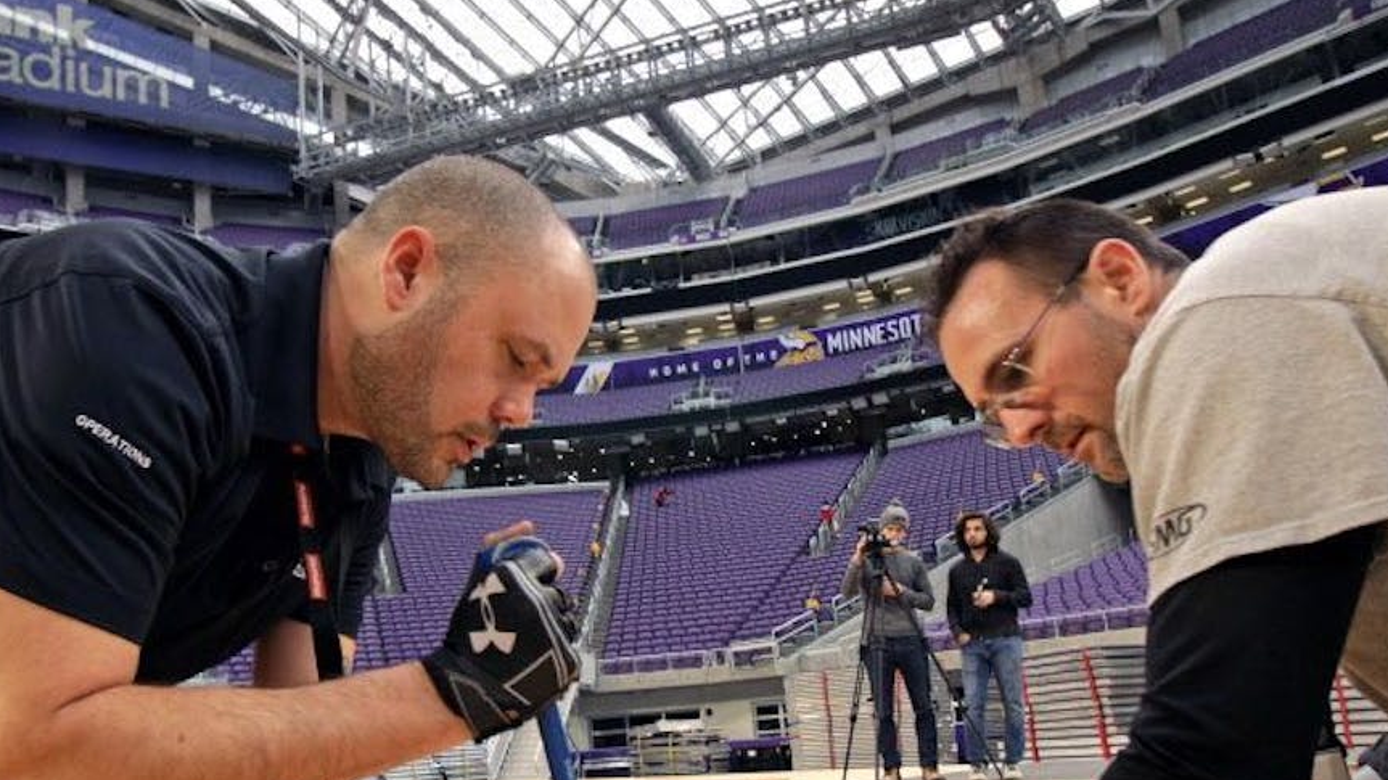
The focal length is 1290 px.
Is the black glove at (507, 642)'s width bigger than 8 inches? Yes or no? No
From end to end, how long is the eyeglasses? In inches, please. I'd say 6.4 inches.
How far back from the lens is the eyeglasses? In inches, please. Looks like 39.6 inches.
